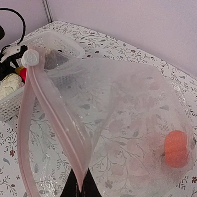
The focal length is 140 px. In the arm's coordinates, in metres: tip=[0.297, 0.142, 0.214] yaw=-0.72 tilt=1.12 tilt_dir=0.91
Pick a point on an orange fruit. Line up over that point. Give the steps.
Orange fruit: at (176, 148)
Going straight down, the gripper lands at: (92, 184)
Error right in the picture ~ 0.186 m
Error up in the picture ~ 0.042 m
Picture right, in the arm's axes = (cos(yaw), sin(yaw)) = (cos(-0.72), sin(-0.72)) = (0.752, -0.659)
Picture up, in the arm's axes = (-sin(yaw), cos(yaw)) = (0.659, 0.752)
Move = error right * picture right + error up * picture up = 0.186 * (0.752, -0.659) + 0.042 * (0.659, 0.752) = (0.168, -0.091) m
New position = tip + move = (0.297, 0.142) + (0.168, -0.091) = (0.465, 0.051) m
Length of the move = sqrt(0.168**2 + (-0.091)**2) = 0.191 m
Lined up to begin with (within 0.02 m)? 0.191 >= 0.02, so no
